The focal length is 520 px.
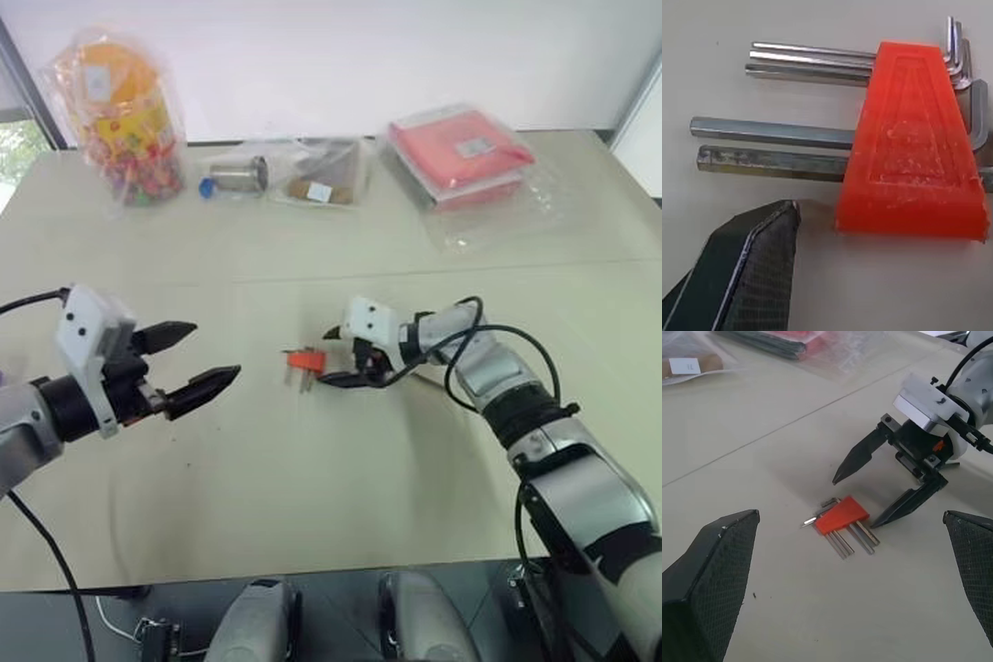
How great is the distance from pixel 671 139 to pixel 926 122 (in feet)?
0.183

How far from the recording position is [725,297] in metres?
0.065

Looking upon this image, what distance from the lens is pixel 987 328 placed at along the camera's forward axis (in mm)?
95

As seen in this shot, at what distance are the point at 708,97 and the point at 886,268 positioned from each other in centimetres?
5.7

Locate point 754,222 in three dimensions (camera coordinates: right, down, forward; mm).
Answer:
(-11, 9, 81)

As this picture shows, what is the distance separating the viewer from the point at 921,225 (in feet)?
0.306

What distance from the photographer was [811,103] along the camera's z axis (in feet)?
0.401

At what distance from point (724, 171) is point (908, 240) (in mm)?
42

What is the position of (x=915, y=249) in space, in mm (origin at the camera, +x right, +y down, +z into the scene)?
(18, 17, 104)

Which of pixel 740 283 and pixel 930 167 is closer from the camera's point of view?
pixel 740 283

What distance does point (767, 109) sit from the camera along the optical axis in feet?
0.398

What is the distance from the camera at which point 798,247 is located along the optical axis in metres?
0.104

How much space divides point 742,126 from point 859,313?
49 millimetres

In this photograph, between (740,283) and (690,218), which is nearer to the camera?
(740,283)

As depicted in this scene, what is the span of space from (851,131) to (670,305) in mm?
63

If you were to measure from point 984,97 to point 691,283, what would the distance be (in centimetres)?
8.3

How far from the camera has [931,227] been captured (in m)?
0.093

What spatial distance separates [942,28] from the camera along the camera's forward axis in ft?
0.442

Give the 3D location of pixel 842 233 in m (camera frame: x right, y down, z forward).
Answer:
(0.003, 0.014, 0.107)

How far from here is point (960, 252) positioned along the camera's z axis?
0.340ft
